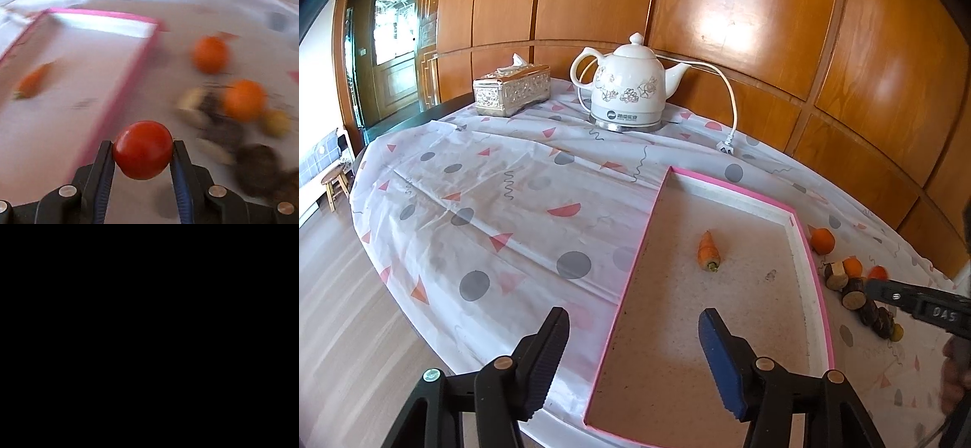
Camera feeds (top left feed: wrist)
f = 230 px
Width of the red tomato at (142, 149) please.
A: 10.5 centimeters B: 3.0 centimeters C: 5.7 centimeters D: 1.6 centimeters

B: 3.0 centimeters

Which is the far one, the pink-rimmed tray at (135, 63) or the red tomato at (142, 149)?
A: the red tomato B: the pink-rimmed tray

B: the pink-rimmed tray

